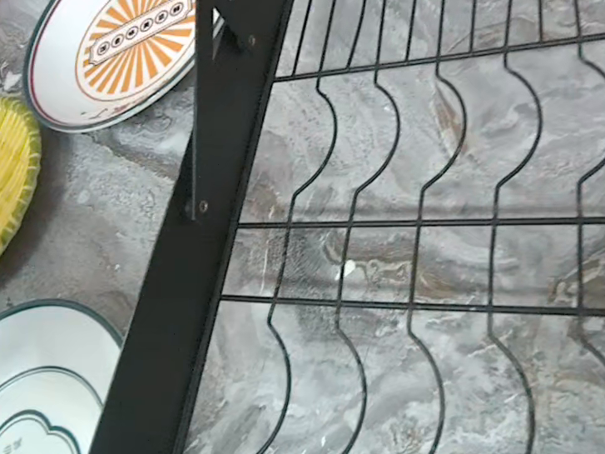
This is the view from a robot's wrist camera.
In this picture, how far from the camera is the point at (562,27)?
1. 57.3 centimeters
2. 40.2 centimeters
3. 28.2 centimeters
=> 3
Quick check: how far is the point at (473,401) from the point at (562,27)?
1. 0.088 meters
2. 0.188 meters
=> 2
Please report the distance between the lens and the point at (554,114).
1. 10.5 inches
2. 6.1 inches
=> 1
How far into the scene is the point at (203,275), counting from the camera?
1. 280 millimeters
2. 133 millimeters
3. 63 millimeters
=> 1
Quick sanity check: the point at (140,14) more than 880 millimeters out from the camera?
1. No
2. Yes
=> 1
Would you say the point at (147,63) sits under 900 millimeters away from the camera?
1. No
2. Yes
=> 2
